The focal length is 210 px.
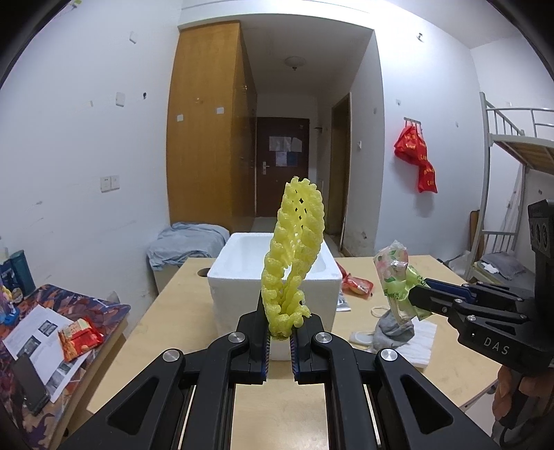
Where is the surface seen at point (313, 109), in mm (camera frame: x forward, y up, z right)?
(3660, 2632, 708)

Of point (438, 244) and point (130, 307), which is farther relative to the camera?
point (438, 244)

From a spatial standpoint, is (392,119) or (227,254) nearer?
(227,254)

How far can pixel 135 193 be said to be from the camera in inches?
46.82

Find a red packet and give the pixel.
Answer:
[78,338]

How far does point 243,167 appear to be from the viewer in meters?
2.456

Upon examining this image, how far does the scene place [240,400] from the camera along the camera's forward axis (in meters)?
0.235

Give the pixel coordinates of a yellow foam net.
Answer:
(293, 256)

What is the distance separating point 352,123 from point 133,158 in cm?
224.5

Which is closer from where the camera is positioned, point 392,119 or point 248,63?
point 392,119

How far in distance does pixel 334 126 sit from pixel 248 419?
10.938ft

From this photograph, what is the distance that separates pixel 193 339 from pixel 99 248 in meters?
0.956

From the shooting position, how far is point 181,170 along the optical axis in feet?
5.321

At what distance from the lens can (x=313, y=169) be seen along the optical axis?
4081 millimetres

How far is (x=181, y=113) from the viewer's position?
1446mm

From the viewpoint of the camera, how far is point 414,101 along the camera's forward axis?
1.338 m

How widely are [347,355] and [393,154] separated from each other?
6.256 ft

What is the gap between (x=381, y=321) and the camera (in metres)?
0.346

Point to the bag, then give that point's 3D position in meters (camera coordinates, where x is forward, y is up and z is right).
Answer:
(395,277), at (0.170, -0.033, 0.106)

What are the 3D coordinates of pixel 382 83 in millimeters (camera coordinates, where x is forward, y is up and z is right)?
(1307, 1366, 903)
